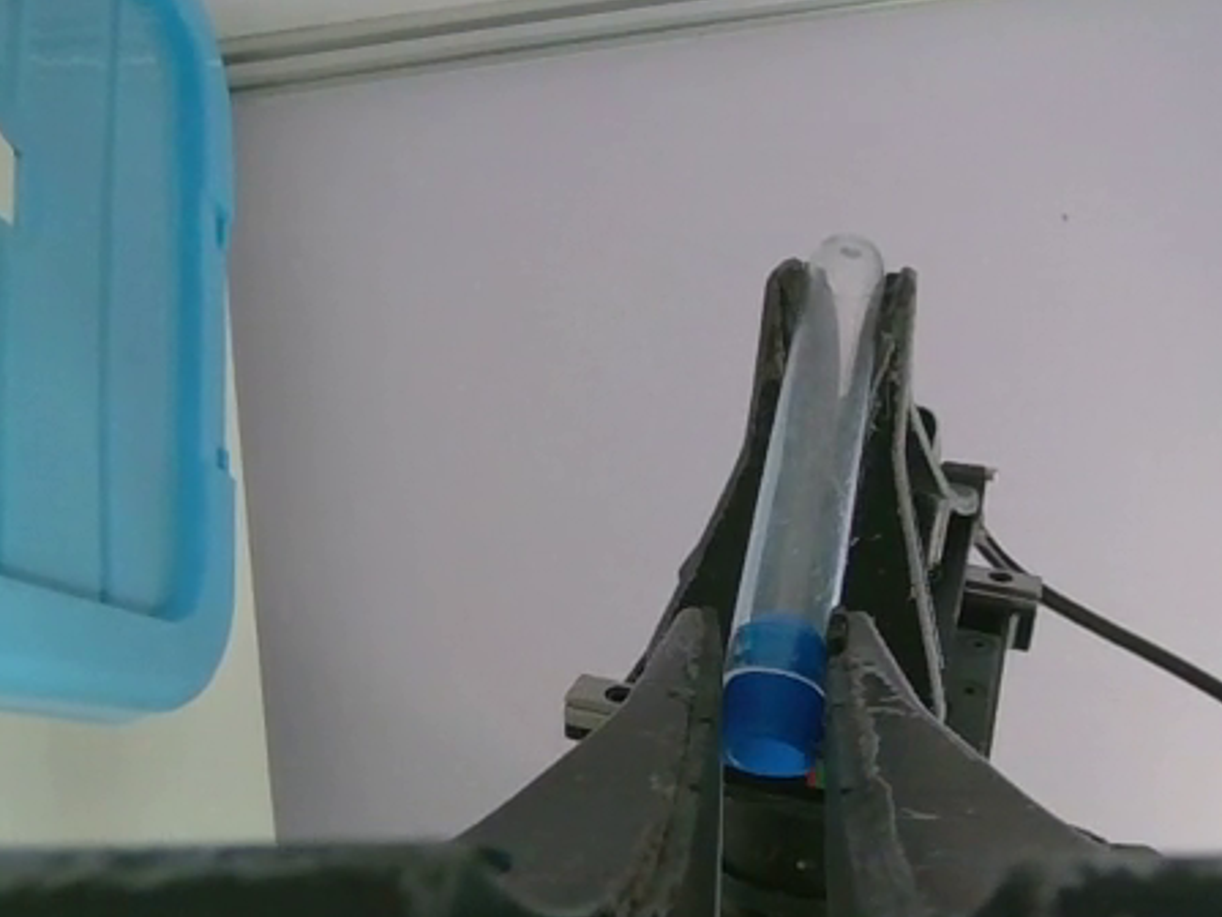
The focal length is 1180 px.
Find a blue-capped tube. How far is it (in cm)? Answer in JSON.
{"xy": [803, 519], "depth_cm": 14.6}
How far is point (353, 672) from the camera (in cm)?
76.3
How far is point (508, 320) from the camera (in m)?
0.797
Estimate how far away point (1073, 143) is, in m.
0.822
